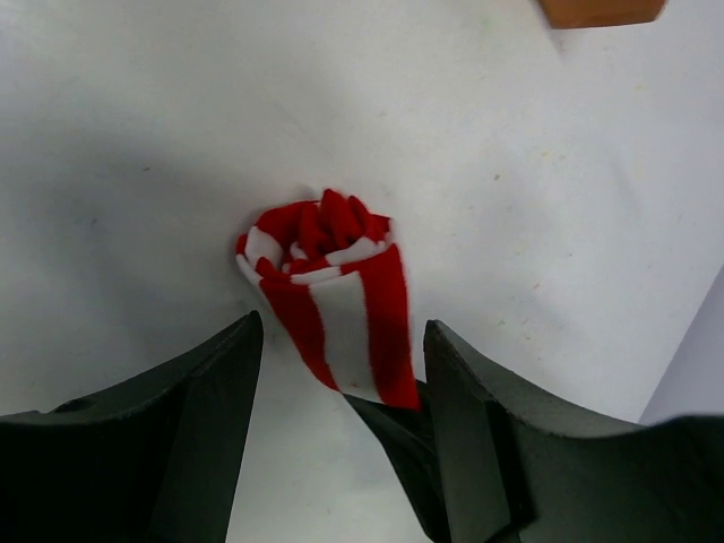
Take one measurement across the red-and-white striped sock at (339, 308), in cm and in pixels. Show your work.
Real span ≈ 4.4 cm
Edges: (282, 325), (407, 289)
Span in pixels = √((407 - 282)² + (325 - 289)²) = 130 px
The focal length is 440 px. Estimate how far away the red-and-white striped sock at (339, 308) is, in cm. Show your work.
Distance = focal length × real span / span in pixels = 440 × 4.4 / 130 = 14.9 cm
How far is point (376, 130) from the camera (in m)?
0.176
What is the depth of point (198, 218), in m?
0.144
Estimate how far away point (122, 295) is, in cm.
13.8
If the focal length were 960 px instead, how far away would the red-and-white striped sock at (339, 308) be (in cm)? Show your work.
Distance = focal length × real span / span in pixels = 960 × 4.4 / 130 = 32.5 cm
